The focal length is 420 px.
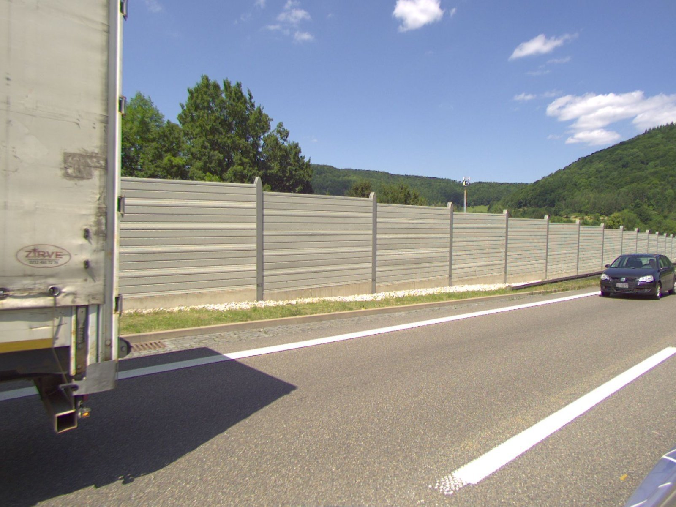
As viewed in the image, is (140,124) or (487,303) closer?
(140,124)

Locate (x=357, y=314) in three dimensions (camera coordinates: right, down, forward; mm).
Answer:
(436, 1340, 9629)

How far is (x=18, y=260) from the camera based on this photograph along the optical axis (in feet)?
7.52

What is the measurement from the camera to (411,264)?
14.3 metres

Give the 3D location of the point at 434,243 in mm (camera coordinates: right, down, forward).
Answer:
(3418, -360, 14946)

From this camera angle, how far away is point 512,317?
9573mm

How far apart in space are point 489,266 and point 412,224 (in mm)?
5025

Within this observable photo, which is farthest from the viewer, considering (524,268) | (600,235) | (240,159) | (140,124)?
(240,159)

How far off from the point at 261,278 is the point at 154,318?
313 centimetres

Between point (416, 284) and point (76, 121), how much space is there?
12781mm

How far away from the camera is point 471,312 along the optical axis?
33.3 feet

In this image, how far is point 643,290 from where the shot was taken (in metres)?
13.4

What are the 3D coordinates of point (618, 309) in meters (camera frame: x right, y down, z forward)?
(7.09, 1.37, 10.61)

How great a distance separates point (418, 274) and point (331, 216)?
14.1 ft

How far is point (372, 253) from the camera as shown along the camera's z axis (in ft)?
42.8

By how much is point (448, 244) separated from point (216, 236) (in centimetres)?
886

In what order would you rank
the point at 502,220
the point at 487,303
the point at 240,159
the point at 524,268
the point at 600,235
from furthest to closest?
the point at 240,159
the point at 600,235
the point at 524,268
the point at 502,220
the point at 487,303

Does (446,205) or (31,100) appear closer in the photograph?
(31,100)

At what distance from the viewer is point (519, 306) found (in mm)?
11214

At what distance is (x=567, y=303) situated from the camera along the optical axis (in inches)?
477

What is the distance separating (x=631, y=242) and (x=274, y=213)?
2914 centimetres

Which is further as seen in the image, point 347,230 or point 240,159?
point 240,159

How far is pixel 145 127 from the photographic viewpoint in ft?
8.89
